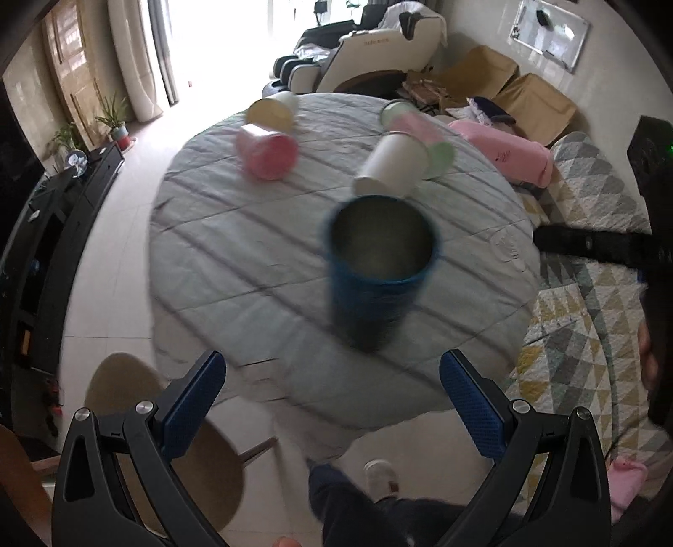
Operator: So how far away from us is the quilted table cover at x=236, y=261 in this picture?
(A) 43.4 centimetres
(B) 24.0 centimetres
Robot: (B)
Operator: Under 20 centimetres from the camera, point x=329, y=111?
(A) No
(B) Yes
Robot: (A)
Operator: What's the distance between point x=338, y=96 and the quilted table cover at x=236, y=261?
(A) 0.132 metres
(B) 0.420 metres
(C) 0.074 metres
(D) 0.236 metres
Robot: (B)
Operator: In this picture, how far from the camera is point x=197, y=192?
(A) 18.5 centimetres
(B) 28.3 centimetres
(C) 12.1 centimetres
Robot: (B)
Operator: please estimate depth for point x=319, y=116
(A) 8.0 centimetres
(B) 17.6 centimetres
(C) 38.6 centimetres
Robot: (C)
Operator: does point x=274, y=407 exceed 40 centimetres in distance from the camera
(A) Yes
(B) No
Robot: (B)
